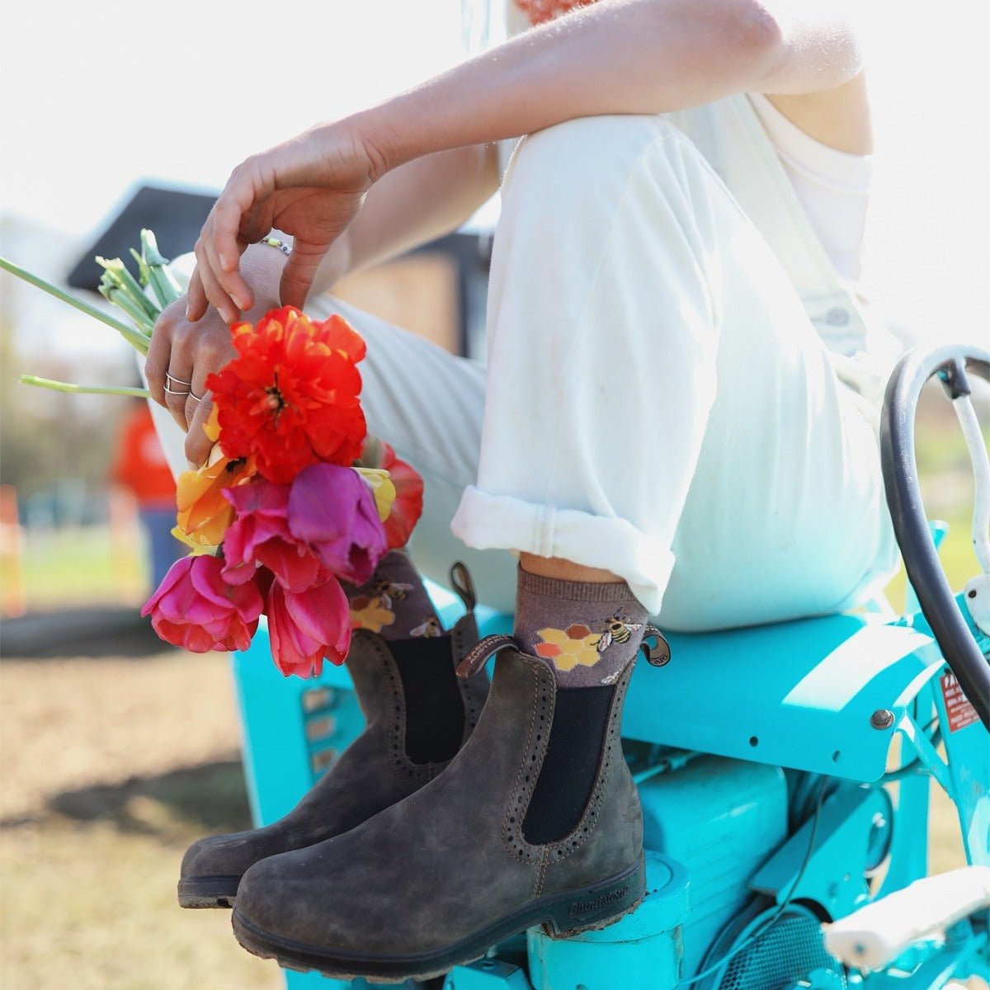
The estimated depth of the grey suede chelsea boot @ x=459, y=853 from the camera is 1093 millimetres.
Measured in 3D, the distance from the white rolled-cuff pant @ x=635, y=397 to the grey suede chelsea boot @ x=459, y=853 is 323 millimetres.
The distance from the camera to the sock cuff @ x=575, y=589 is 1103 millimetres.
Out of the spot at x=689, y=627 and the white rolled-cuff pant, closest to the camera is the white rolled-cuff pant.
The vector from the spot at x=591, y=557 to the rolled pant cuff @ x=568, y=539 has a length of 20 millimetres.
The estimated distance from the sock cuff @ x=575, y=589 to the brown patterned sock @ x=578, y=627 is 26 millimetres.
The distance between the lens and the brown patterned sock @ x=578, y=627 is 1107 millimetres.
